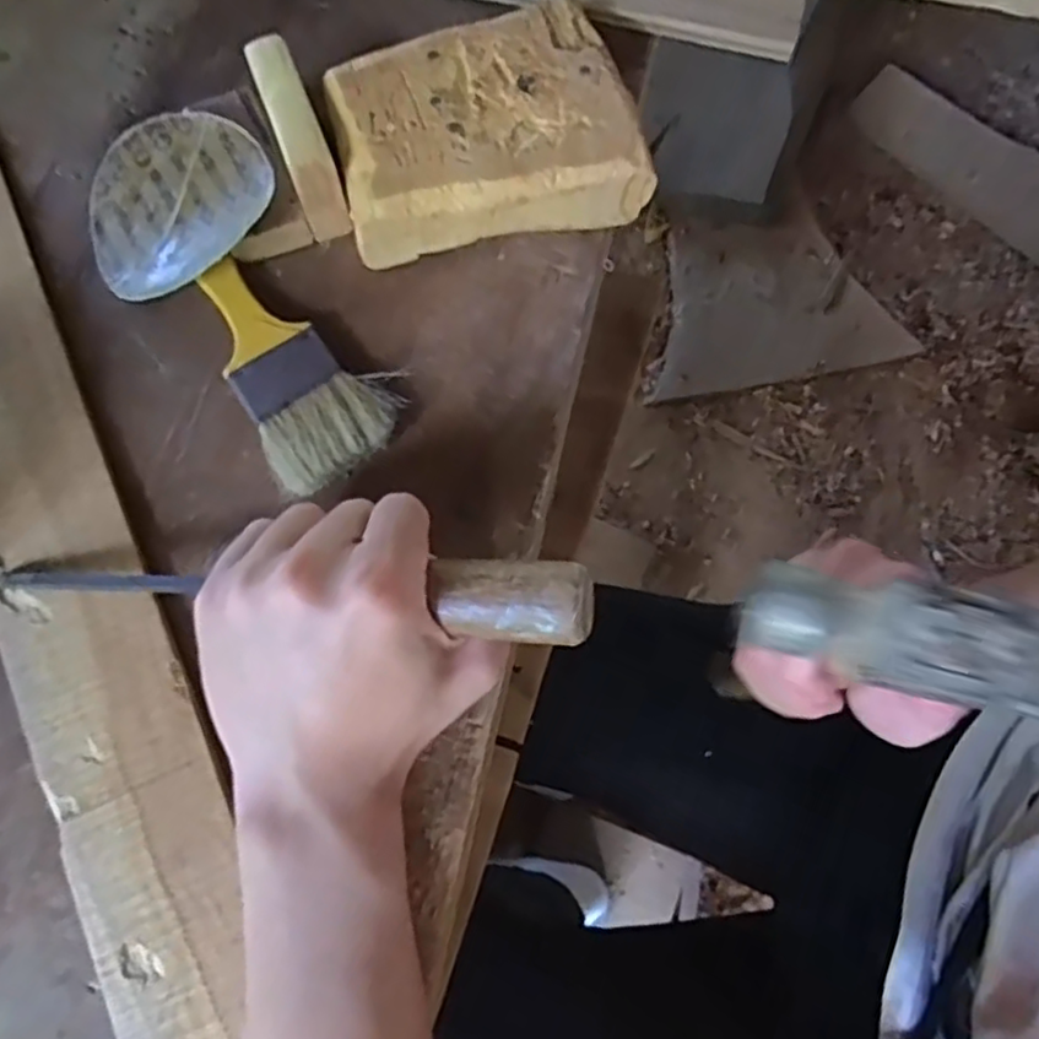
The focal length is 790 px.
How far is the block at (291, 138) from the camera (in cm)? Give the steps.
Edges: (262, 37), (338, 238)
True size ≈ 9.9 cm
Apparent size = √((338 − 262)² + (238 − 37)²) = 215 px
Distance = focal length × true size ÷ apparent size = 790 × 9.9 ÷ 215 = 36.4 cm
